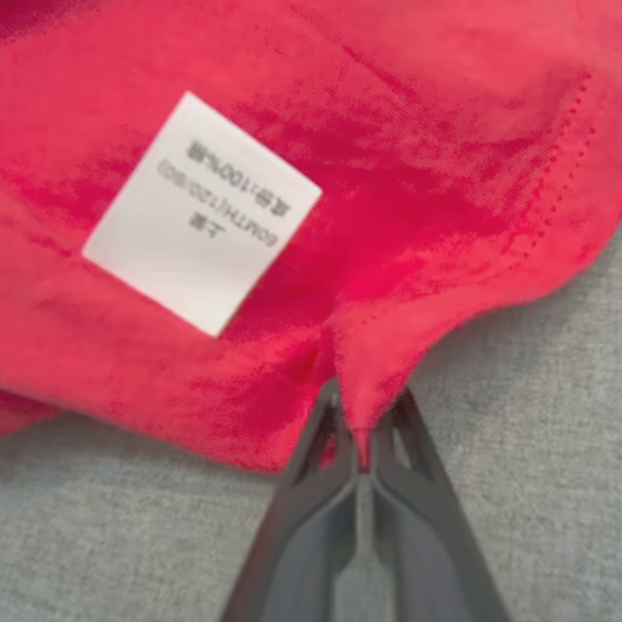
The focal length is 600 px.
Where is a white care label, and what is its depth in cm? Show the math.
Location: (214, 201)
Edge pixels: (150, 298), (255, 139)
Size in the image = √((255 − 150)² + (298 − 139)²) = 191 px
Physical size ≈ 3.2 cm
Depth = focal length × physical size / size in the image = 600 × 3.2 / 191 = 10.1 cm
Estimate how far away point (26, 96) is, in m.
0.110
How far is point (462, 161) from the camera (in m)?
0.110
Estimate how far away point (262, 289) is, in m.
0.106
